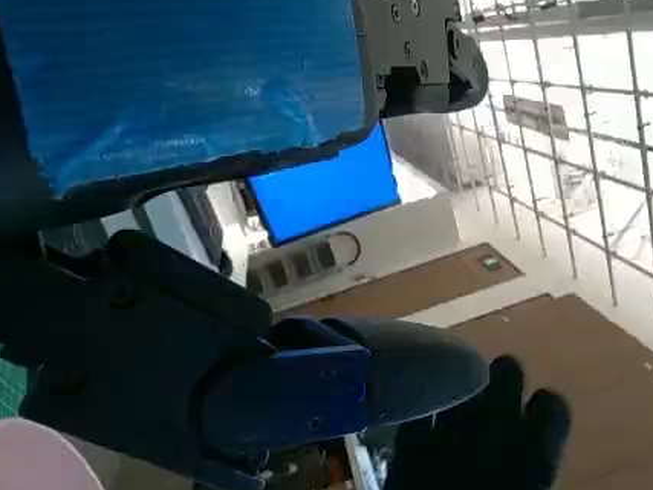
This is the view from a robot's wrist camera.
### Work out which of the point at [551, 285] and the point at [306, 184] is closer to the camera.
The point at [306, 184]

### Roughly how far is the point at [646, 190] from the point at [306, 184] in the actual scene? No need to be exact.
3.1 m

### Distance of the point at [630, 89] from the lens? No need to be exact.
3.6 m

### Judging from the image, how far is the point at [636, 17] from the point at [551, 285]? No need to be exact.
1.9 m

### What is the distance between the camera and the point at [540, 126]? No need to be exact.
4.7 m

### how far between the point at [630, 89] and the point at [540, 126]
No need to be exact.
1.1 m

### From the camera, how far is the point at [636, 17]? No need to be exact.
3.4 m

